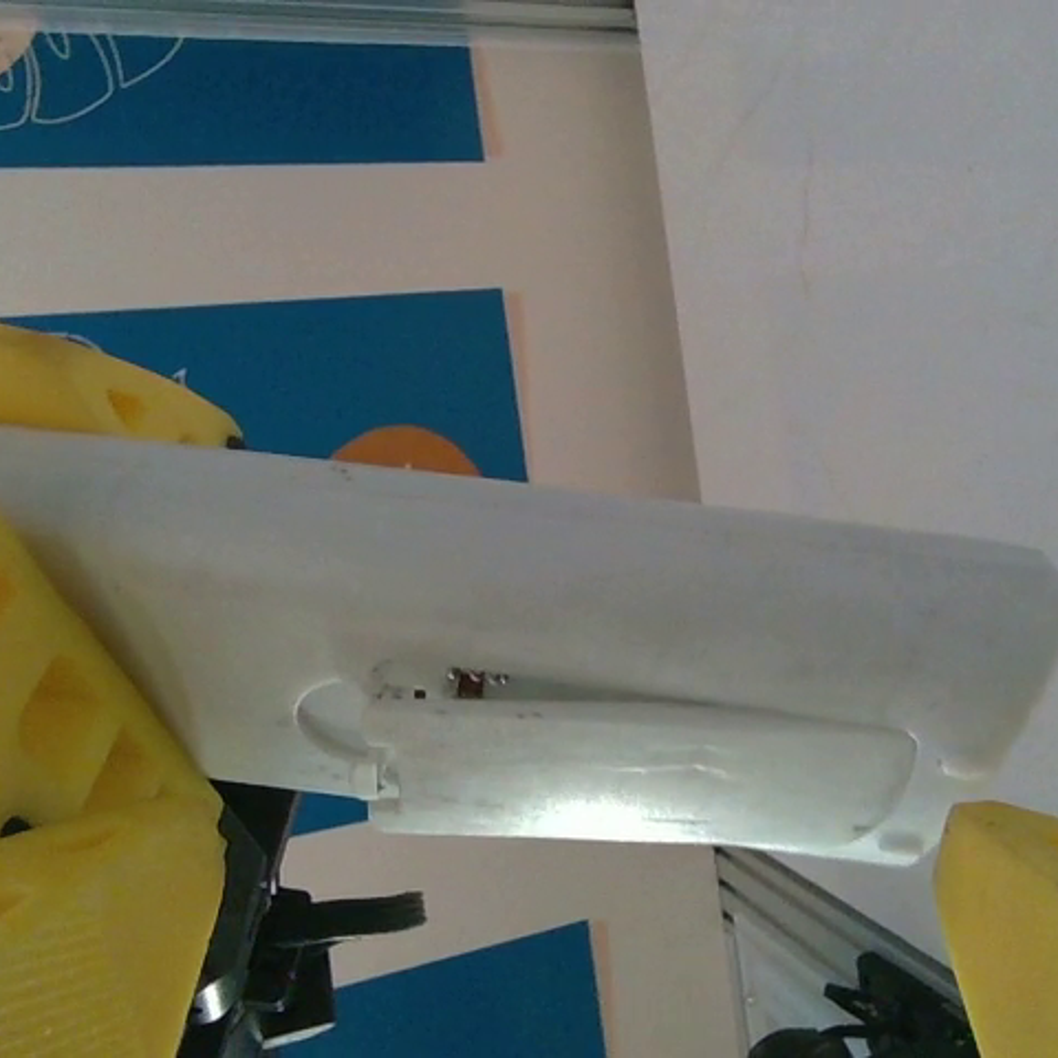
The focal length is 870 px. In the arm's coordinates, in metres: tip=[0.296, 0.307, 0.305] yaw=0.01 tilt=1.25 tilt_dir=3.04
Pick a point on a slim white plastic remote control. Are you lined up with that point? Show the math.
Slim white plastic remote control: at (591, 594)
Going straight down, the gripper lands at: (724, 806)
Offset right in the image ≈ -0.005 m
Offset up in the image ≈ 0.027 m
Image right, in the arm's axes = (cos(yaw), sin(yaw)) = (cos(0.01), sin(0.01)) = (1.000, 0.010)
Image up, in the arm's axes = (-sin(yaw), cos(yaw)) = (-0.010, 1.000)
Move = offset right × image right + offset up × image up = -0.005 × (1.000, 0.010) + 0.027 × (-0.010, 1.000) = (-0.005, 0.027) m
Goal = tip + move = (0.296, 0.307) + (-0.005, 0.027) = (0.291, 0.334) m
Distance to move = √((-0.005)² + 0.027²) = 0.027 m
Lined up (within 0.02 m)? 0.027 ≥ 0.02, so no
